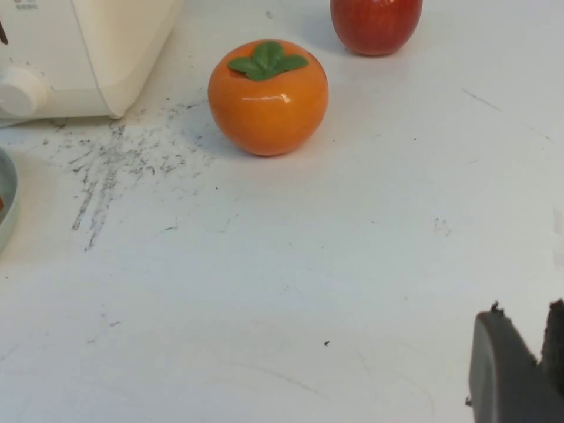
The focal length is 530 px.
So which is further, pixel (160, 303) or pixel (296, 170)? pixel (296, 170)
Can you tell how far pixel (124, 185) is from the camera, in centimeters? 36.3
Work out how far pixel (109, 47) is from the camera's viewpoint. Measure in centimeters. 38.1
